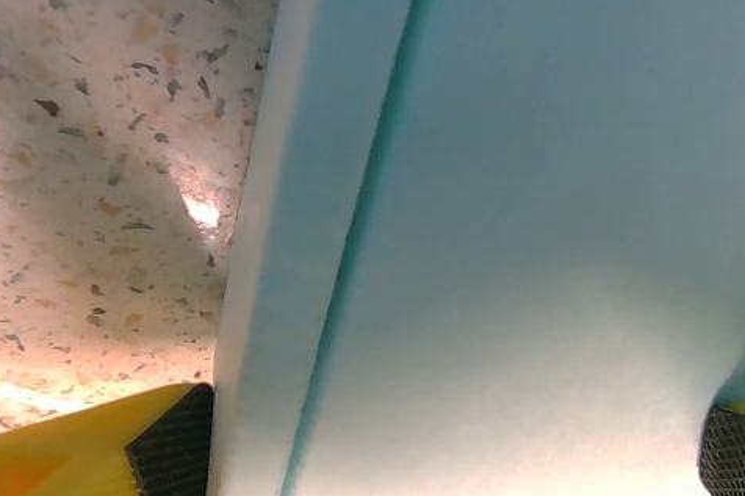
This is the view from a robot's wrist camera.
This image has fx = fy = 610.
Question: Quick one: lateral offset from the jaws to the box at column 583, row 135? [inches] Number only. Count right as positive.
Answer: 0.5

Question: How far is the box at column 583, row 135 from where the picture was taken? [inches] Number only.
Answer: 2.7

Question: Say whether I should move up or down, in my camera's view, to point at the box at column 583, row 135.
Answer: up

